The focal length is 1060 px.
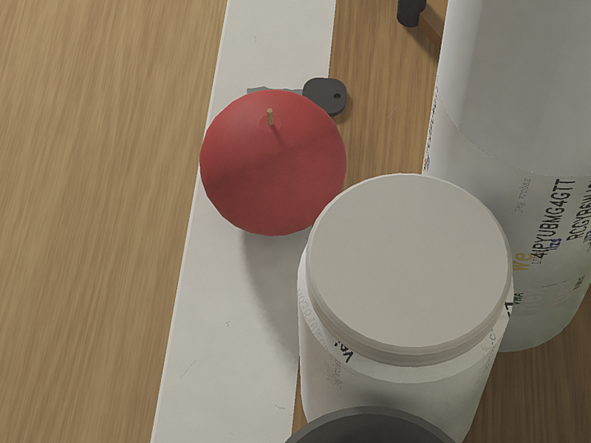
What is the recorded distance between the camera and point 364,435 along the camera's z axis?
0.41 meters

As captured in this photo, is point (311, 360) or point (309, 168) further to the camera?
point (309, 168)

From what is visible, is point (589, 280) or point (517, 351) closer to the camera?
point (589, 280)

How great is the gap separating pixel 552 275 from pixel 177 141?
0.96 meters

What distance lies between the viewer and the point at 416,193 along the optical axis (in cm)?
40.0

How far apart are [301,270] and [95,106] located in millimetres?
1039

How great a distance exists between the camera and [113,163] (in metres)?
1.35

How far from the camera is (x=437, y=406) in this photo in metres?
0.41

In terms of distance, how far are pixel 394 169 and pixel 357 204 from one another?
0.574 ft

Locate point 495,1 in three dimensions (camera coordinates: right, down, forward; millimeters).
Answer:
(62, -68, 328)

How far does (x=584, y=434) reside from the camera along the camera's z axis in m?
0.49

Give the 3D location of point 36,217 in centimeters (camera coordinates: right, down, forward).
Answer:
(-31.9, -0.5, 131.0)

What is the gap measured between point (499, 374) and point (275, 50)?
0.751ft

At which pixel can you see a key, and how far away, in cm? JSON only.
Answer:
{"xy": [320, 94], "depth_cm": 59.1}

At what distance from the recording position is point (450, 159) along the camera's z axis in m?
0.41

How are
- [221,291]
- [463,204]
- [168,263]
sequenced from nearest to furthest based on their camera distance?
1. [463,204]
2. [221,291]
3. [168,263]

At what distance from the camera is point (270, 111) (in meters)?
0.49

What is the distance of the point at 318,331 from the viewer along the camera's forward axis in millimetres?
391
